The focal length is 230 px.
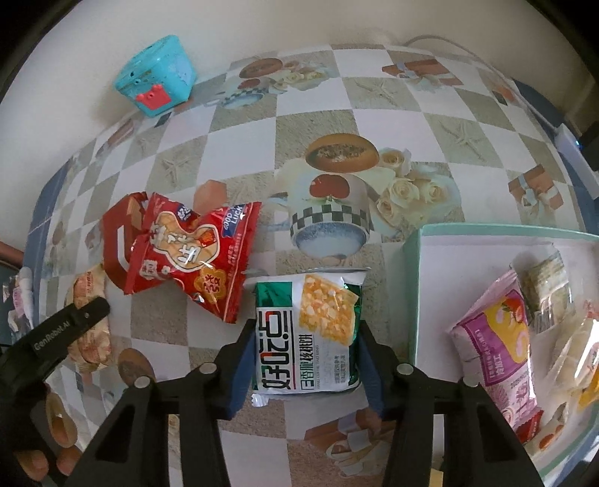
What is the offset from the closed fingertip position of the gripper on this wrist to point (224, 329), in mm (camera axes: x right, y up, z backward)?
(-52, -6, -10)

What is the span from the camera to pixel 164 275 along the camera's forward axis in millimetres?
112

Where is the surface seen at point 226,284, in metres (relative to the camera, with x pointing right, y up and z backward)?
(-0.044, -0.012, -0.126)

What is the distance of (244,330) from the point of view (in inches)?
3.93

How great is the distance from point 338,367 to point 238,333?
0.069 metres

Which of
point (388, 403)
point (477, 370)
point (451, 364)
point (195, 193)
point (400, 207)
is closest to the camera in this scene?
point (388, 403)

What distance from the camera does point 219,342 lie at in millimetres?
137

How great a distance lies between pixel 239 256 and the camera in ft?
0.427

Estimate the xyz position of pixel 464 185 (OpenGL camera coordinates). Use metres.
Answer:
(0.122, 0.059, -0.137)

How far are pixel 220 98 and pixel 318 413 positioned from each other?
0.302 metres

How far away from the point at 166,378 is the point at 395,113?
28.6 cm

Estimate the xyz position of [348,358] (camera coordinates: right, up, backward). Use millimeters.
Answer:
(21, -44, -101)

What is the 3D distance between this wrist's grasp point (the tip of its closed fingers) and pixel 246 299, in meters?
0.041

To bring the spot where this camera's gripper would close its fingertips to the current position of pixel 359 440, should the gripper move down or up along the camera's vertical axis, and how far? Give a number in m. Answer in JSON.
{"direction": "down", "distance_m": 0.075}

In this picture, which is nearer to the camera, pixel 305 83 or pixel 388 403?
pixel 388 403

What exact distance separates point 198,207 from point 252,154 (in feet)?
0.197

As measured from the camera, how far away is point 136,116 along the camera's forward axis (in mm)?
225

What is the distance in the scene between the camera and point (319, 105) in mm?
170

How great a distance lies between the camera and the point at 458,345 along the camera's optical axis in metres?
0.098

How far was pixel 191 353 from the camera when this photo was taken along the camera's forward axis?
0.138 metres

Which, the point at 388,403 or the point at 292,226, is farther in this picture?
the point at 292,226

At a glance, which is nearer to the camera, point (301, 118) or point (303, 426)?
point (303, 426)

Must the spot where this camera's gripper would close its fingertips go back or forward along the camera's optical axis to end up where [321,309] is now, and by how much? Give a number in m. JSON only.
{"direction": "back", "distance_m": 0.024}

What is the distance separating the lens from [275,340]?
10.1cm

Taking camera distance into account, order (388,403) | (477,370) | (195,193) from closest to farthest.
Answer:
(388,403) → (477,370) → (195,193)

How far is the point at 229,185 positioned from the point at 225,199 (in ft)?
0.038

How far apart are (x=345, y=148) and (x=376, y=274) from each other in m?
0.096
